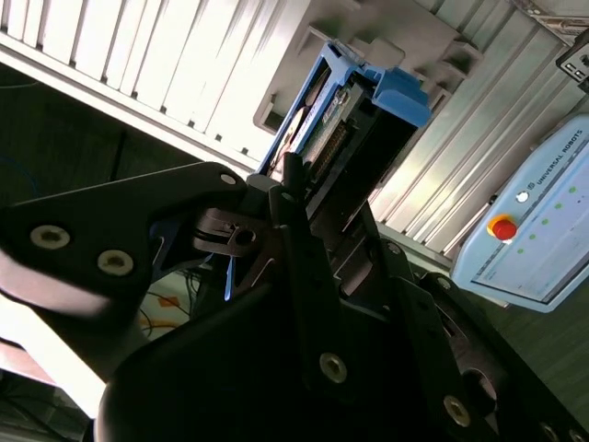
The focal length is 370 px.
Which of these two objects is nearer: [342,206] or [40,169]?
[342,206]

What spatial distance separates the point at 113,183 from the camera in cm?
8.9

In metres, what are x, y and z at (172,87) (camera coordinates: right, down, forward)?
(-0.156, -0.169, 0.467)

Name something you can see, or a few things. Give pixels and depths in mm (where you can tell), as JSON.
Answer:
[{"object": "disk", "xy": [363, 119], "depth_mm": 126}, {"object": "grey fixture", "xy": [386, 37]}, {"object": "pendant", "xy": [534, 231], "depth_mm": 535}]

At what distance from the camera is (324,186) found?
13.7 centimetres

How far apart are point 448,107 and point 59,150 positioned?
4.623ft

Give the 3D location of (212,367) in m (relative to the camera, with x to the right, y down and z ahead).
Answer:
(-0.014, 0.026, 0.064)

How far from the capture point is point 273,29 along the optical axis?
1.415 feet

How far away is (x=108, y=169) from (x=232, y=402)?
152.9cm

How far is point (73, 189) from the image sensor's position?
56.90 inches

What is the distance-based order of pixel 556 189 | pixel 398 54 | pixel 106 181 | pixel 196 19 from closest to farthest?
pixel 398 54
pixel 196 19
pixel 556 189
pixel 106 181

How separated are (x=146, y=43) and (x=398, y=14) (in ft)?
0.990

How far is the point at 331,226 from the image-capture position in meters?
0.140

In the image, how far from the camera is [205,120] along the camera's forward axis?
0.489 m

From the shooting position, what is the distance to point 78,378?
0.066m

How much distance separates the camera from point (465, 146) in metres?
0.504

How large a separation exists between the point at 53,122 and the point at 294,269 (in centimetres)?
154.2

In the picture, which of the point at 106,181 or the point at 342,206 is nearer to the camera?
the point at 342,206
